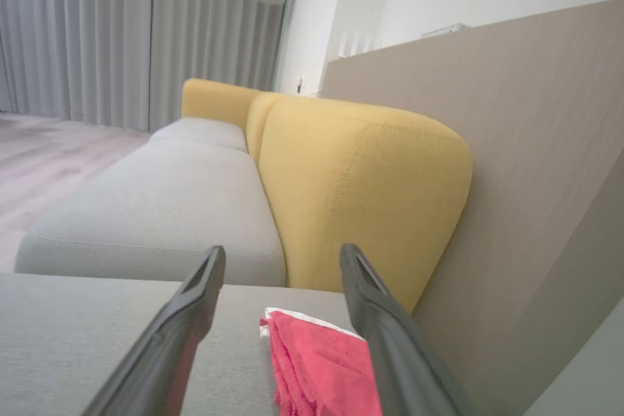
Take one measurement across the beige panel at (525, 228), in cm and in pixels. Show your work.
Real size ≈ 73.2 cm
Endpoints: (479, 26), (559, 372)
Size in pixels = √((559 - 479)² + (372 - 26)²) = 355 px
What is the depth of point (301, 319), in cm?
34.2
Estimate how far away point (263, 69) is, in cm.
338.9
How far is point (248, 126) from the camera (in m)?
2.234
